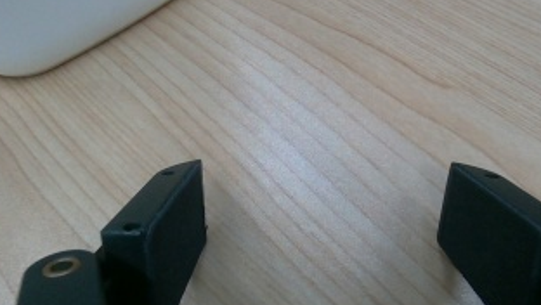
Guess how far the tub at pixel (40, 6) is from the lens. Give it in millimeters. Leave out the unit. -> 124
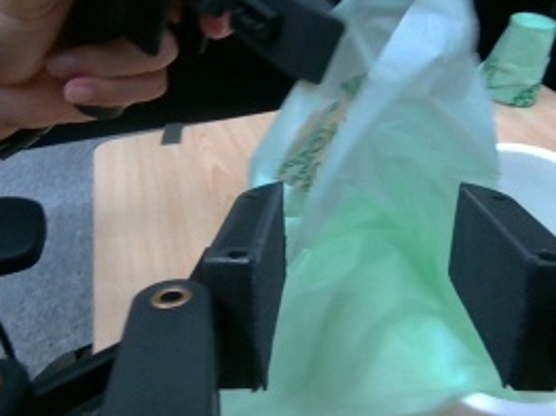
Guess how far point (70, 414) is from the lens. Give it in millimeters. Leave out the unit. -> 67
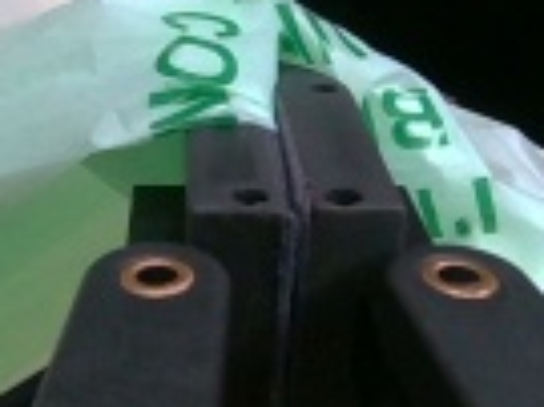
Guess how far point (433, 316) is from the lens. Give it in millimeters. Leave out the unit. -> 70
